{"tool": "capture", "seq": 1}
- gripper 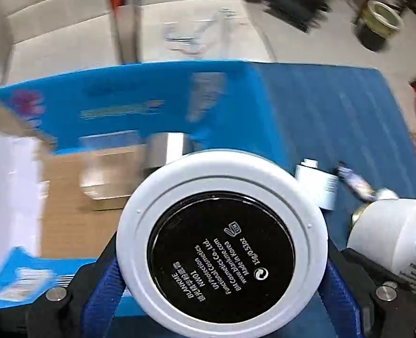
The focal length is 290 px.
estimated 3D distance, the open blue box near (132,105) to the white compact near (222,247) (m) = 0.283
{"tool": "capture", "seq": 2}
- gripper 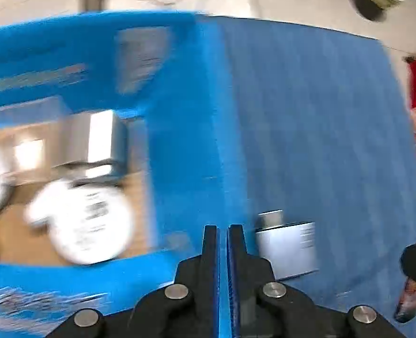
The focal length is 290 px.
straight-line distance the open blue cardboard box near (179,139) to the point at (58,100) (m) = 0.132
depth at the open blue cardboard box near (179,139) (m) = 0.216
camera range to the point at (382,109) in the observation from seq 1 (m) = 0.455
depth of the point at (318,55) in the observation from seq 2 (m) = 0.345
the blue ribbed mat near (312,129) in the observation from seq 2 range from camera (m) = 0.320
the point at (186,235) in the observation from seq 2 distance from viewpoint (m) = 0.214
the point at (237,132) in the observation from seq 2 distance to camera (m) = 0.303
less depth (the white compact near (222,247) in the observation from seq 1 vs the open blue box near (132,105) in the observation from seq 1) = white compact
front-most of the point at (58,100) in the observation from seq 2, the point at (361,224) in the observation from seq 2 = point at (58,100) in the observation from seq 2
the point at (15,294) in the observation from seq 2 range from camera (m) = 0.200
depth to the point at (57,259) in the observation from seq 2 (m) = 0.237
